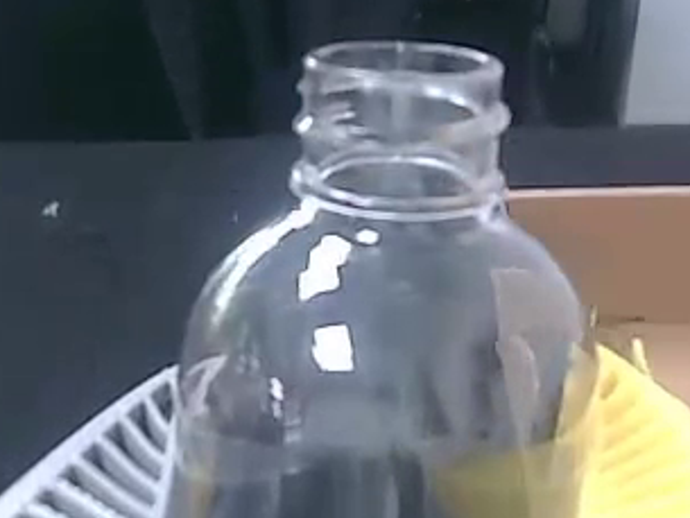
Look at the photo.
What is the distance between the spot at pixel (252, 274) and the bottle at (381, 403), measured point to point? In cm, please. 2.0
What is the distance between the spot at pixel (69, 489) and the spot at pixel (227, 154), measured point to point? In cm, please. 51.4
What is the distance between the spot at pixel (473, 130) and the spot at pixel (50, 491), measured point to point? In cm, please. 5.2
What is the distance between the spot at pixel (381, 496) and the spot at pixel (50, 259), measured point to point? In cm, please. 45.8
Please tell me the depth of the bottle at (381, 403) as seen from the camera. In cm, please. 9.1
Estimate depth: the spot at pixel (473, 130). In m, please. 0.094
